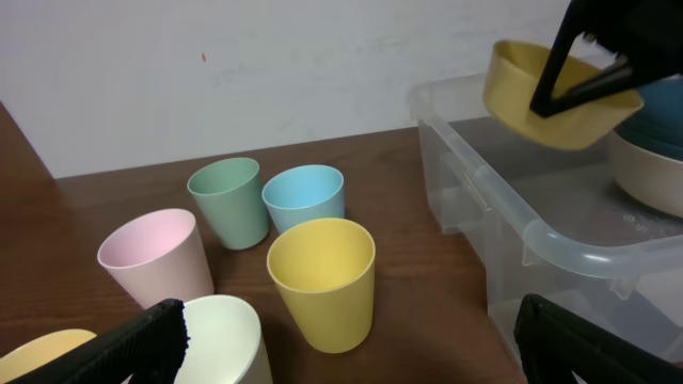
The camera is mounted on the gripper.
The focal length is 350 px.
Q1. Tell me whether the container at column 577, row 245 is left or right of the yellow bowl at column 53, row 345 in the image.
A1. Right.

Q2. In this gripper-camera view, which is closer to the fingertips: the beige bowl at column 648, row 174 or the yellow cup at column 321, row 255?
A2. The yellow cup.

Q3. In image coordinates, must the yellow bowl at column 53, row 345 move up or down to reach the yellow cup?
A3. Up.

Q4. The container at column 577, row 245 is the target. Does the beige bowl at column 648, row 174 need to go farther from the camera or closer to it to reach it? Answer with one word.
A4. Closer.

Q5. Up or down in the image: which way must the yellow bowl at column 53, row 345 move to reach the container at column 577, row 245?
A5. Up.

